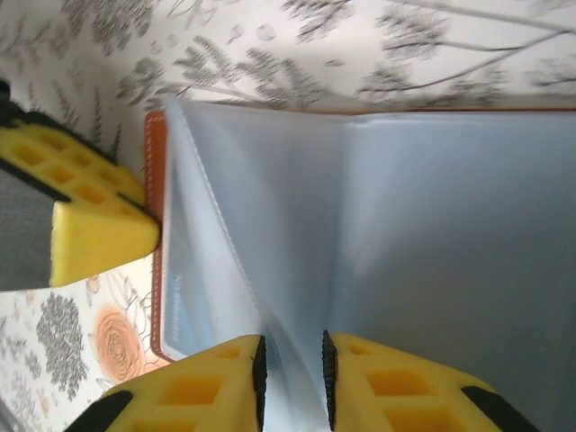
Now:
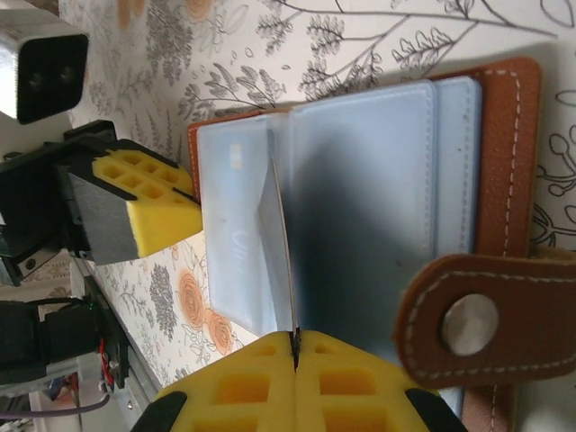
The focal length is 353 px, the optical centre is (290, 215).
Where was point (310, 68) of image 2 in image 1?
[379, 72]
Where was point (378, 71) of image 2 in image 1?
[500, 94]
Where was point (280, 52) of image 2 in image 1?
[325, 42]
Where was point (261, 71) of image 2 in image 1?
[286, 62]
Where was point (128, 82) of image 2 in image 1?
[18, 36]
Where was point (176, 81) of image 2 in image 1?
[118, 51]
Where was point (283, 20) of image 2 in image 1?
[336, 1]
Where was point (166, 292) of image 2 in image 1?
[69, 334]
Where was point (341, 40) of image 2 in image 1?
[440, 43]
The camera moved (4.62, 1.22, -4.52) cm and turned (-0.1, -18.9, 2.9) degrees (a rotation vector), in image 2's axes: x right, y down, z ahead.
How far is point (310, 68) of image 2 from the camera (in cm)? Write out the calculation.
Match in image 1: (379, 72)
Lens distortion: small
Corrected for the turn = (379, 72) rotated by (0.1, 18.9, -2.9) degrees = (511, 41)
Parallax in x = 511 - 310 = 201 px
Pixels from centre = 511 - 290 = 221 px
Depth = (focal length * move right - pixels from centre * move ahead) / parallax = (353 * 4.62 - 221 * (-4.52)) / 201 = (1630.86 - (-998.92)) / 201 = 2629.78 / 201 = 13.1 cm
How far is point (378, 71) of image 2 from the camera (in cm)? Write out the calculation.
Match in image 1: (500, 94)
Lens distortion: small
Corrected for the turn = (500, 94) rotated by (0.1, 18.9, -2.9) degrees = (696, 37)
Parallax in x = 696 - 378 = 318 px
Pixels from centre = 696 - 290 = 406 px
Depth = (focal length * move right - pixels from centre * move ahead) / parallax = (353 * 4.62 - 406 * (-4.52)) / 318 = (1630.86 - (-1835.12)) / 318 = 3465.98 / 318 = 10.9 cm
